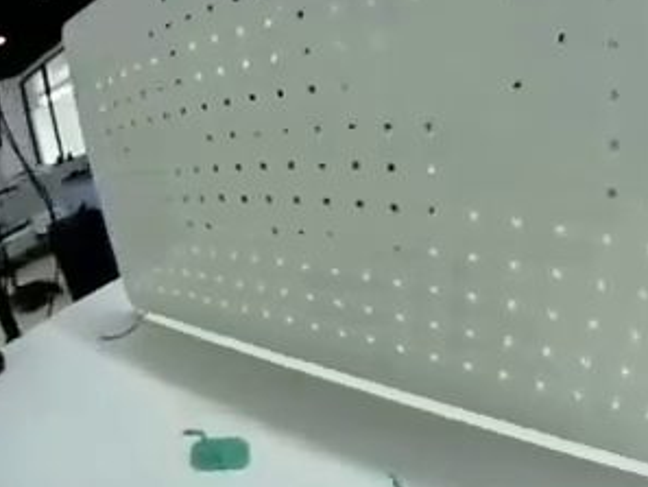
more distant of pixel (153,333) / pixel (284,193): pixel (153,333)
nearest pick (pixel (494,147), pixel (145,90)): pixel (494,147)
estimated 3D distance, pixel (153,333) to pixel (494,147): 41.3cm
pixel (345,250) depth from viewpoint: 31.9cm
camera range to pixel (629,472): 23.1cm
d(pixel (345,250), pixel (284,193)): 6.1cm
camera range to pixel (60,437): 33.4cm
